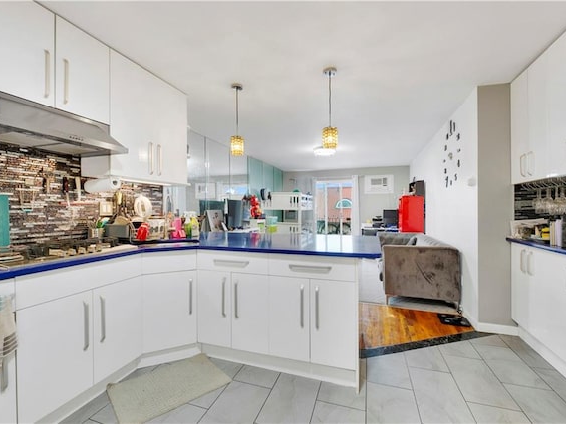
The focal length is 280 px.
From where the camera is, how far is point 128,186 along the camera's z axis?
253 centimetres

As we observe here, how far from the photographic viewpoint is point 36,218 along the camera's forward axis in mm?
1835

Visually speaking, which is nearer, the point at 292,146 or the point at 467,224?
the point at 467,224

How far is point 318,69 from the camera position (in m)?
2.34

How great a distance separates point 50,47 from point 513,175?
12.1 ft

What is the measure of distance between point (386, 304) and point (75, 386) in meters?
3.16

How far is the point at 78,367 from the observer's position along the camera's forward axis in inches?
61.4

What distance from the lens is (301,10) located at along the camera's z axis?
1.65 meters

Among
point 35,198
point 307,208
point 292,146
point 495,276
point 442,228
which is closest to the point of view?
point 35,198

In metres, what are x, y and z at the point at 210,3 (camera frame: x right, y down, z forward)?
(-0.42, -1.21, 1.61)

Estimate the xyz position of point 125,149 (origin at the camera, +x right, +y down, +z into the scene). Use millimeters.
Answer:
(-1123, -443, 1970)

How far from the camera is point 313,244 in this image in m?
2.10

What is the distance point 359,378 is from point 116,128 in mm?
2492

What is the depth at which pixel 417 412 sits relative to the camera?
1.58 metres

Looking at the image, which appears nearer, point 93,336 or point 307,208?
point 93,336

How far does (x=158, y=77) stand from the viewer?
2.48 meters

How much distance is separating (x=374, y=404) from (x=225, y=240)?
1576mm

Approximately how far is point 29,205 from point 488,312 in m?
3.85

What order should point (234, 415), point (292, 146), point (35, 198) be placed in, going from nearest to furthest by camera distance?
point (234, 415), point (35, 198), point (292, 146)

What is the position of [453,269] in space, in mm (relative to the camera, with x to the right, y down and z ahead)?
(1966, 660, 3215)

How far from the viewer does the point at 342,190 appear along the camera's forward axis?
8.51 meters

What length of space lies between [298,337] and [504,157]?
8.22 feet

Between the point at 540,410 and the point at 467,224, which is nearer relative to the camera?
the point at 540,410
